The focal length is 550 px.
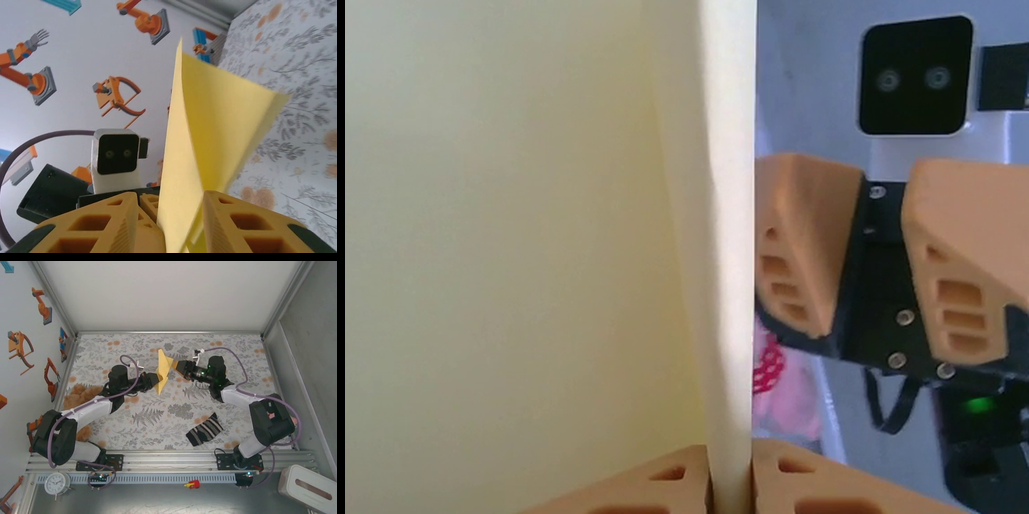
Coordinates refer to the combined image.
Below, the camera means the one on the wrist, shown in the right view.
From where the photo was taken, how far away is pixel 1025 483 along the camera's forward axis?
239mm

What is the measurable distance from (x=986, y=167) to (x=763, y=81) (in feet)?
2.20

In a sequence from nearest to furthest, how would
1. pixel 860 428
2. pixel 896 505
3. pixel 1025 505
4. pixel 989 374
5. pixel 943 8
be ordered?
1. pixel 896 505
2. pixel 989 374
3. pixel 1025 505
4. pixel 943 8
5. pixel 860 428

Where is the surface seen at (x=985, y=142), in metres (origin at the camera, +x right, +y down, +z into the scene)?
(0.108, -0.041, 0.191)

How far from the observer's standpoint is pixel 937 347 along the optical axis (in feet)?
0.48

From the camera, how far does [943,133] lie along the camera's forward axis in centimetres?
19.4

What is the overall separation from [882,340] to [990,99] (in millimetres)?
96

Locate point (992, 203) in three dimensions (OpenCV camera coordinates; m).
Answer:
(0.067, -0.012, 0.116)

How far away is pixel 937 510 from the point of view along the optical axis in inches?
2.52

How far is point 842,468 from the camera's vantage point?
0.08 metres

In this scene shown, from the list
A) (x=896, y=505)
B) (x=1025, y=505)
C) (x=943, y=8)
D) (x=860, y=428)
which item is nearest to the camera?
(x=896, y=505)

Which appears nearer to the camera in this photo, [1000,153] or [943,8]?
[1000,153]

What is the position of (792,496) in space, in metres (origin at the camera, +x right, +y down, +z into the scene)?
(0.014, 0.031, 0.069)

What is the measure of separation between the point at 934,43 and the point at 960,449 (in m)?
0.18

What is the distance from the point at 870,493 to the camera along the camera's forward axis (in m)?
0.07

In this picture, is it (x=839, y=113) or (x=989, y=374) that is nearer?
(x=989, y=374)

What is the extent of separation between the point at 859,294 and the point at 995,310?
2.63 inches

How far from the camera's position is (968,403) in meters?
0.26

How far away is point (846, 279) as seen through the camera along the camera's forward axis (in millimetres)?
181

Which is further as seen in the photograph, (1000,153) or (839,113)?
(839,113)

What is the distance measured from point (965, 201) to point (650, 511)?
3.57 inches

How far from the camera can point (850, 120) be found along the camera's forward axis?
0.71m

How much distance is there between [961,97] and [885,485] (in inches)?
6.44
